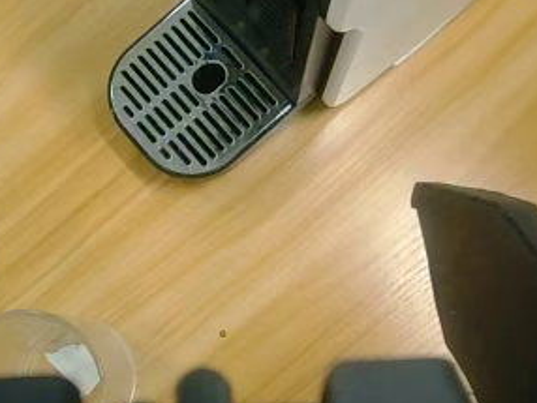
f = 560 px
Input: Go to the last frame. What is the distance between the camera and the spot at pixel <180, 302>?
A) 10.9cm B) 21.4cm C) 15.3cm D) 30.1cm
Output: D)
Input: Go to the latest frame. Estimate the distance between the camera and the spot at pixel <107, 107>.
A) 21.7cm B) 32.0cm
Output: B)
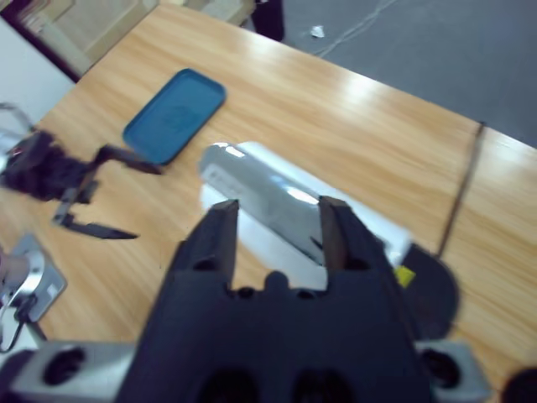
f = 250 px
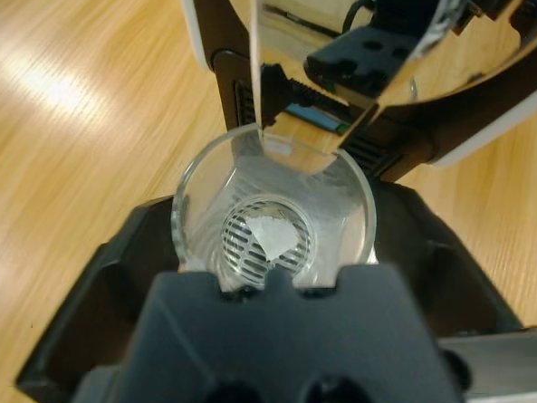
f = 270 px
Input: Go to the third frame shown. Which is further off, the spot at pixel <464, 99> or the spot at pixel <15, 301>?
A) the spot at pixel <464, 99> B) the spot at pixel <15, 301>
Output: B)
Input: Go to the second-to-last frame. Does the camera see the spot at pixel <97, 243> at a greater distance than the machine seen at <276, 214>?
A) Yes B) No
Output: A)
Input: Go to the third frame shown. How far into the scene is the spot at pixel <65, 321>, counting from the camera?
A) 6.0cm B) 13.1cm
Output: A)
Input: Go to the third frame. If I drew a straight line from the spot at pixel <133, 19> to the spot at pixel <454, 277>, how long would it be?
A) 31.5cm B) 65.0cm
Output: A)
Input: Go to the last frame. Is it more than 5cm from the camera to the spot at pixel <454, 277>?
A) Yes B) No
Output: A)
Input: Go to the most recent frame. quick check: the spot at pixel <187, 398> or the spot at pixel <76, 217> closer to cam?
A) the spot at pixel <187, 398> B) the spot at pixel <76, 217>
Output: A)
